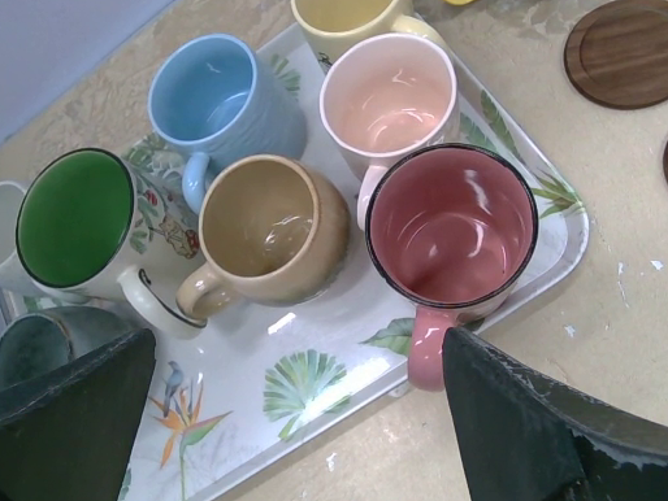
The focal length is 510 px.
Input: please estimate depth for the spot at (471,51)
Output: ~16.3 in
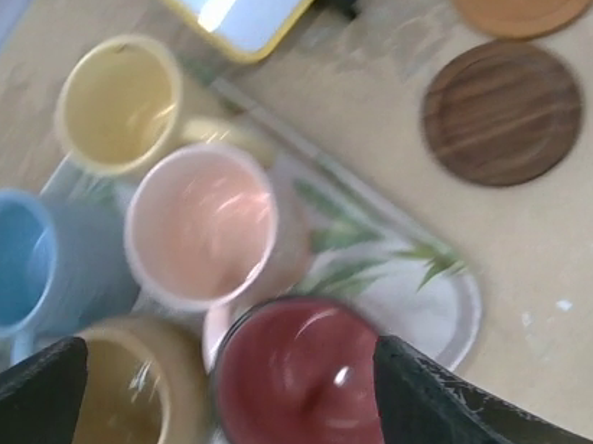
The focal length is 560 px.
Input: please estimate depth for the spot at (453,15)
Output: ~14.7 in
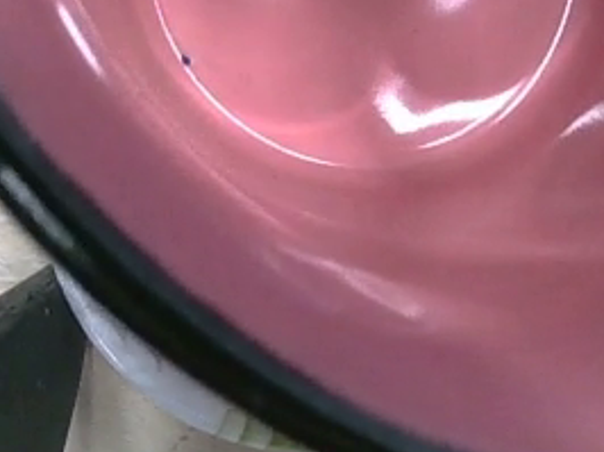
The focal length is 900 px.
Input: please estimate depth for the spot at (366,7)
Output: ~5.6 in
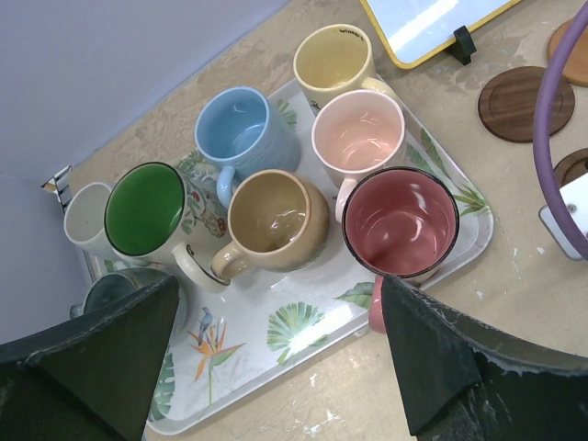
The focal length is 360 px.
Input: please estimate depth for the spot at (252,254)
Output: ~13.0 in
